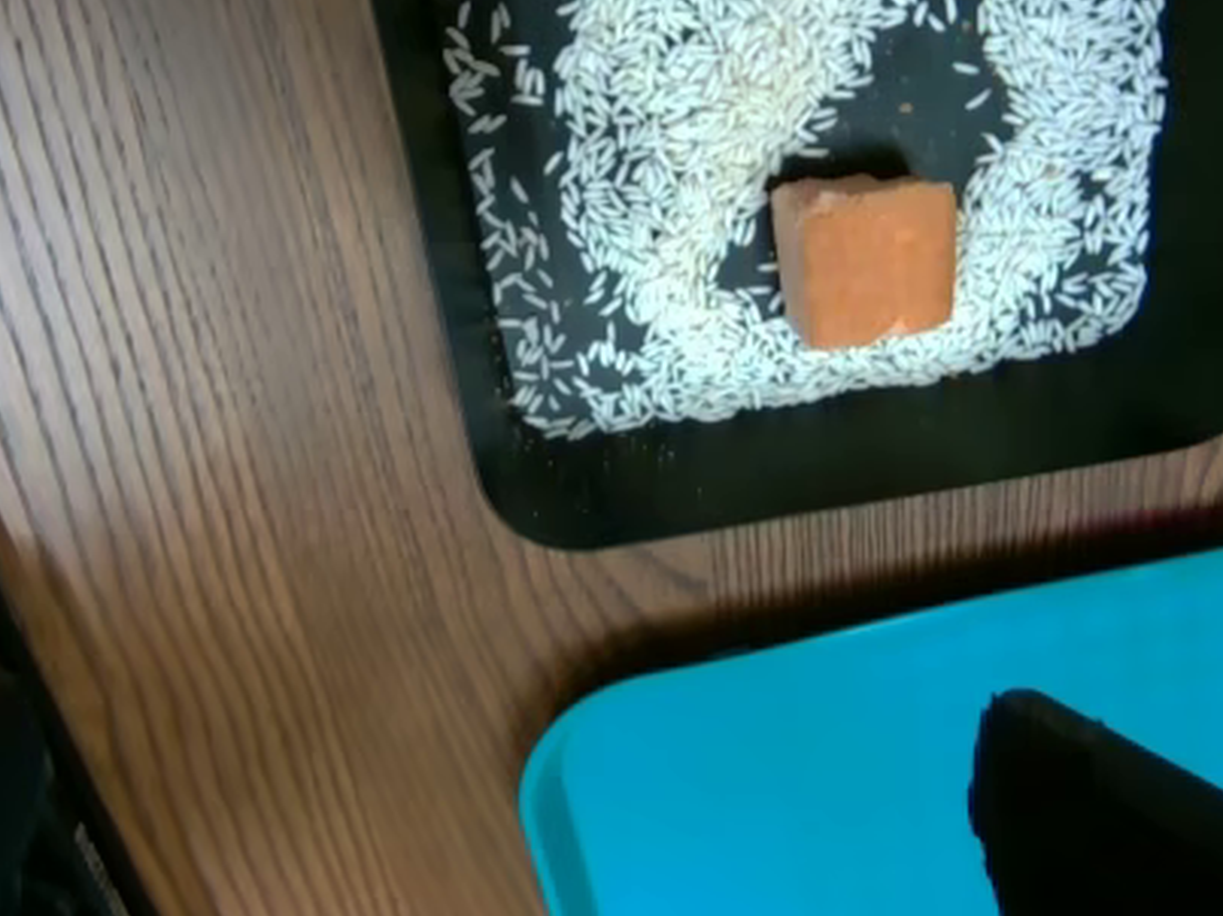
Operator: How wide do my fingers need to spread to hold the small orange food cube seen at x=866, y=235? No need to be exact. Reply in plain English.
Robot: Approximately 4 centimetres.
Operator: What's the distance to the small orange food cube seen at x=866, y=235 from the camera position? No need to be exact. Reply in plain English.
Robot: 22 centimetres, roughly.
